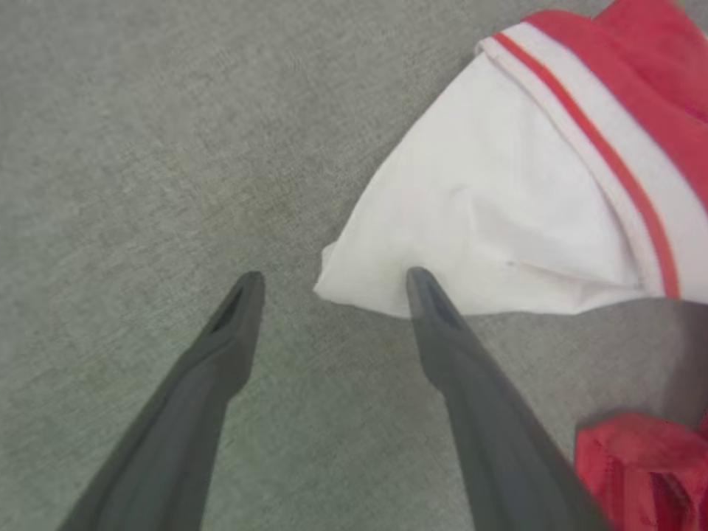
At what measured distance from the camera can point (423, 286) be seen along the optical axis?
9.1 cm

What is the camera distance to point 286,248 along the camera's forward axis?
0.12m

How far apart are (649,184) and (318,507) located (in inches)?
5.36

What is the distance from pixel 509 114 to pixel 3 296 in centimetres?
17.1

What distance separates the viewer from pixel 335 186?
125 millimetres

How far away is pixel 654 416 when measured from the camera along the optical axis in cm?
13.5

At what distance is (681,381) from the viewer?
13.7cm

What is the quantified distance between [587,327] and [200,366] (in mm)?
132

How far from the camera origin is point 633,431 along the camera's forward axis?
12.5 cm

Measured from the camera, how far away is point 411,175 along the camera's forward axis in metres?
0.11

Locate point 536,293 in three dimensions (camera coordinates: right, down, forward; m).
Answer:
(0.057, 0.009, 0.113)

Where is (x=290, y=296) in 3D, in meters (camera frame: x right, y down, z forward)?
(-0.021, 0.010, 0.120)

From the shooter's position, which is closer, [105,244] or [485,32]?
[105,244]

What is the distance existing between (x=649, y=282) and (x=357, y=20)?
5.16 inches

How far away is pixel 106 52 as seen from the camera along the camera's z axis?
12.2 cm

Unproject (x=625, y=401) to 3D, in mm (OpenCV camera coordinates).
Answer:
(102, 51, 134)

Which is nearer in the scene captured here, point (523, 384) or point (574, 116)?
point (574, 116)

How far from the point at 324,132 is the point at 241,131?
2.9 cm

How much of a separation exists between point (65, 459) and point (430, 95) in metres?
0.17

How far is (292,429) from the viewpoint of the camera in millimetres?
117

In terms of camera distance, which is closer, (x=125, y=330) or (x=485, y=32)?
(x=125, y=330)
